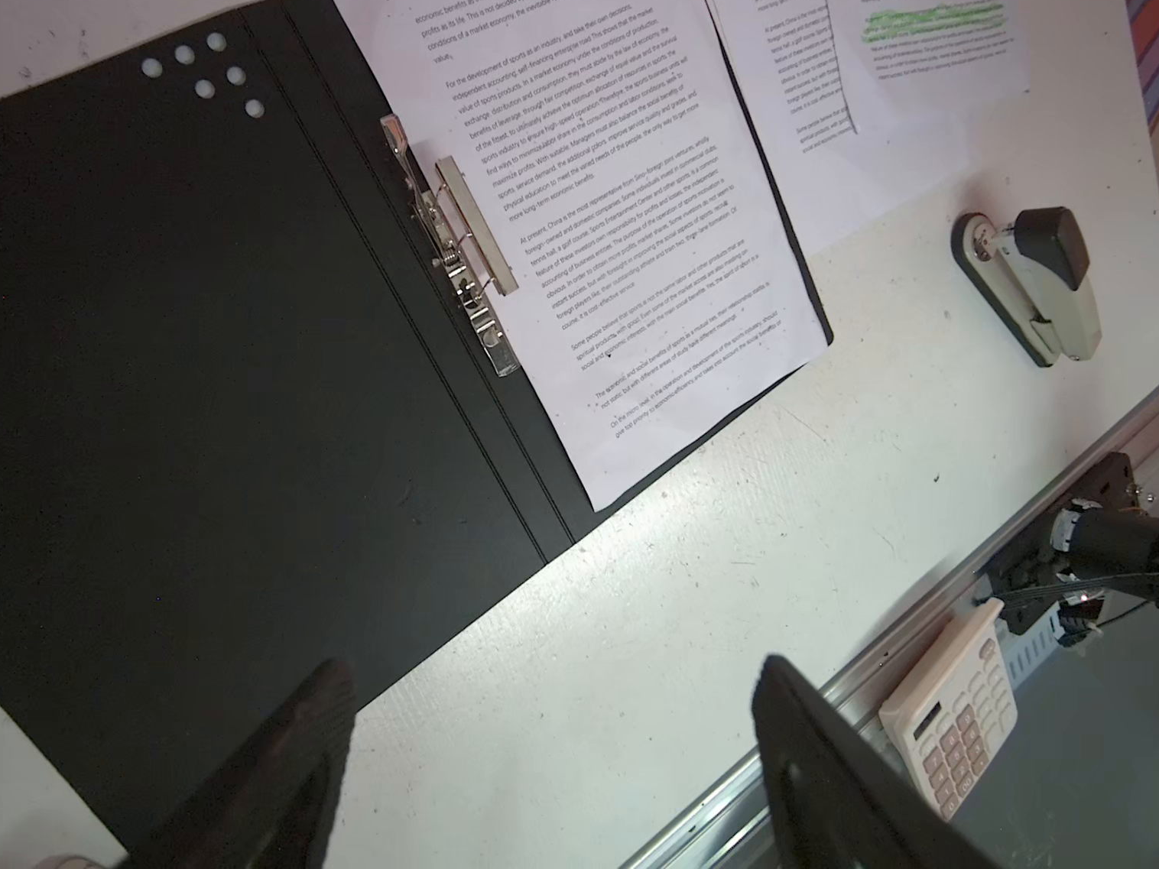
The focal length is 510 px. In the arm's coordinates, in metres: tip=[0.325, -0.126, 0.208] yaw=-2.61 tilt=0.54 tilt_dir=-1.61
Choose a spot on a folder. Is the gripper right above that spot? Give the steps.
Folder: at (125, 350)
Spot straight below the gripper: (425, 498)
Gap right in the image ≈ -0.134 m
Gap up in the image ≈ 0.072 m
Image right, in the arm's axes = (cos(yaw), sin(yaw)) = (cos(-2.61), sin(-2.61)) = (-0.862, -0.507)
Image up, in the arm's axes = (-sin(yaw), cos(yaw)) = (0.507, -0.862)
Move = gap right * image right + gap up * image up = -0.134 * (-0.862, -0.507) + 0.072 * (0.507, -0.862) = (0.152, 0.006) m
Target = tip + move = (0.325, -0.126) + (0.152, 0.006) = (0.477, -0.120) m
Length of the move = sqrt(0.152^2 + 0.006^2) = 0.152 m
Lined up (within 0.02 m)? 0.152 >= 0.02, so no
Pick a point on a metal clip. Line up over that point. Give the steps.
Metal clip: at (450, 244)
Spot straight below the gripper: (425, 498)
Gap right in the image ≈ 0.012 m
Gap up in the image ≈ 0.127 m
Image right, in the arm's axes = (cos(yaw), sin(yaw)) = (cos(-2.61), sin(-2.61)) = (-0.862, -0.507)
Image up, in the arm's axes = (-sin(yaw), cos(yaw)) = (0.507, -0.862)
Move = gap right * image right + gap up * image up = 0.012 * (-0.862, -0.507) + 0.127 * (0.507, -0.862) = (0.054, -0.116) m
Target = tip + move = (0.325, -0.126) + (0.054, -0.116) = (0.379, -0.242) m
Length of the move = sqrt(0.054^2 + (-0.116)^2) = 0.128 m
Already lined up (within 0.02 m)? 0.128 >= 0.02, so no
